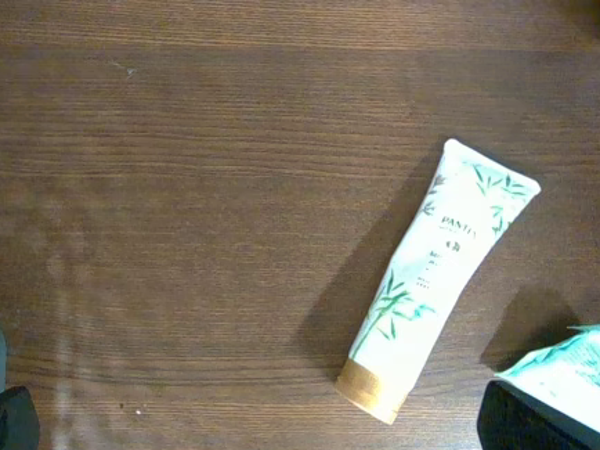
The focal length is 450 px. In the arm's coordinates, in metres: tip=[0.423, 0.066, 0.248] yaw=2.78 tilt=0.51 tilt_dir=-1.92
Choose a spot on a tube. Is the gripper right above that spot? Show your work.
Tube: at (479, 194)
Going straight down, the gripper lands at: (261, 311)
Error right in the picture: about 0.161 m
Error up in the picture: about 0.091 m
Picture right, in the arm's axes = (cos(yaw), sin(yaw)) = (cos(2.78), sin(2.78)) = (-0.935, 0.354)
Picture up, in the arm's axes = (-sin(yaw), cos(yaw)) = (-0.354, -0.935)
Move = error right * picture right + error up * picture up = 0.161 * (-0.935, 0.354) + 0.091 * (-0.354, -0.935) = (-0.183, -0.028) m
Target = tip + move = (0.423, 0.066) + (-0.183, -0.028) = (0.240, 0.038) m
Length of the move = sqrt((-0.183)^2 + (-0.028)^2) = 0.185 m
Lined up (within 0.02 m)? 0.185 >= 0.02, so no
